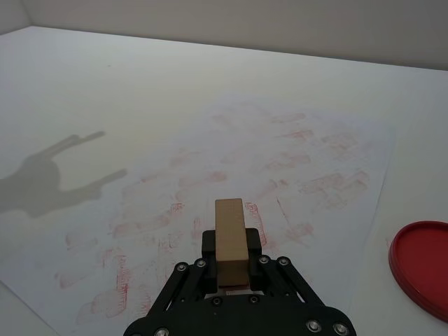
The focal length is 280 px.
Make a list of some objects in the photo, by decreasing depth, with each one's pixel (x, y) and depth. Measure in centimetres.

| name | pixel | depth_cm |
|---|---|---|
| white paper sheet | [310, 182] | 23.2 |
| red round lid | [418, 257] | 17.1 |

